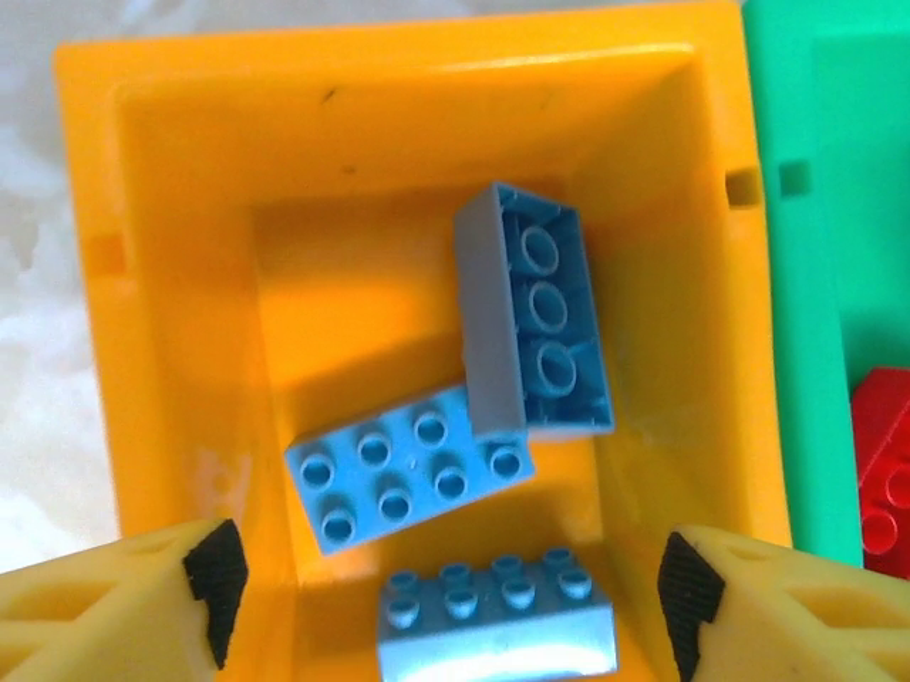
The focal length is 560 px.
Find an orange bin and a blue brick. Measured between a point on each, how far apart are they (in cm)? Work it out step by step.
Orange bin: pixel (273, 183), depth ≈ 14.5 cm
Blue brick: pixel (393, 469), depth ≈ 15.3 cm
Gap across the image ≈ 8.2 cm
Depth gap = 15.3 − 14.5 = 0.8 cm
Straight-line distance = √(gap across the image² + depth gap²) = √(8.2² + 0.8²) = 8.2 cm
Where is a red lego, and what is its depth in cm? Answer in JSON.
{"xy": [883, 397], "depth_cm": 17.1}
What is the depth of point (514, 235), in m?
0.148
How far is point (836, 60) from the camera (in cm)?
11.1
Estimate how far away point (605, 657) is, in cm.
14.8
